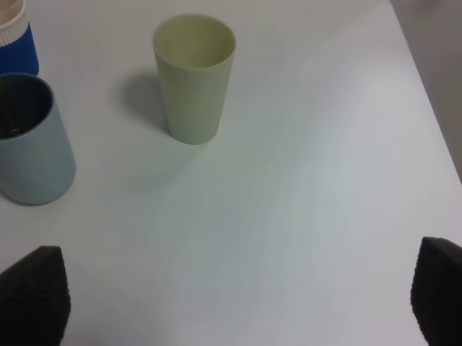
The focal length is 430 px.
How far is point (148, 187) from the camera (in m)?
0.407
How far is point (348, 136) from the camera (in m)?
0.467
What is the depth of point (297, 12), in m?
0.599
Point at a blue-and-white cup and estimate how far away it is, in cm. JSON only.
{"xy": [18, 55], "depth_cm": 43.1}
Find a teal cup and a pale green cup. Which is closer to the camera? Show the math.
Teal cup: pixel (37, 161), depth ≈ 34.1 cm
Pale green cup: pixel (195, 46), depth ≈ 41.2 cm
Comparison: 34.1 < 41.2
Closer to the camera: teal cup
